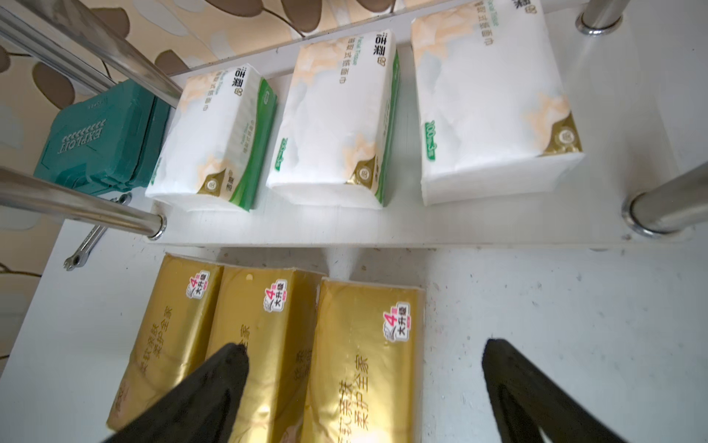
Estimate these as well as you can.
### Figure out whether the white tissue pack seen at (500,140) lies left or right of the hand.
right

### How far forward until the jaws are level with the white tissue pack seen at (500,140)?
8.7 centimeters

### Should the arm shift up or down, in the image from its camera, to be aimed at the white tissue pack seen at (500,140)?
up

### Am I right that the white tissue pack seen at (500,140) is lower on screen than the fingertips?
no

